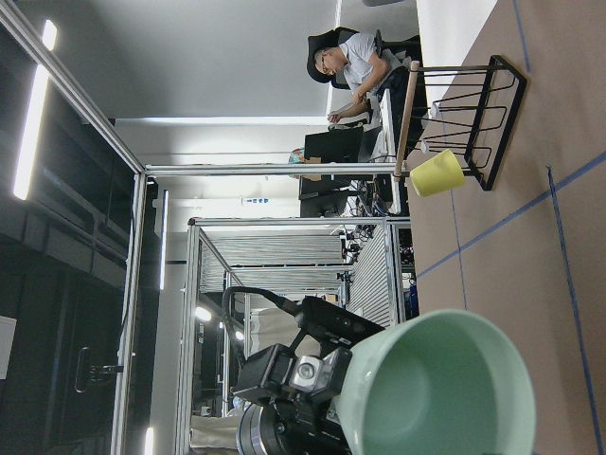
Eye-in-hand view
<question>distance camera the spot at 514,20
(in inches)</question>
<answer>29.9</answer>
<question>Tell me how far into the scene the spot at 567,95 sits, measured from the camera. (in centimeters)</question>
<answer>61.9</answer>
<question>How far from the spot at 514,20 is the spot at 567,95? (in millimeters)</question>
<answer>223</answer>
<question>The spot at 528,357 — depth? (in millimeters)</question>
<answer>748</answer>
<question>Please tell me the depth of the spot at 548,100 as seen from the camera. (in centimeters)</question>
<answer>66.4</answer>
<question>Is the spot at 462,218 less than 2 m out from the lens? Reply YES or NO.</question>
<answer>YES</answer>
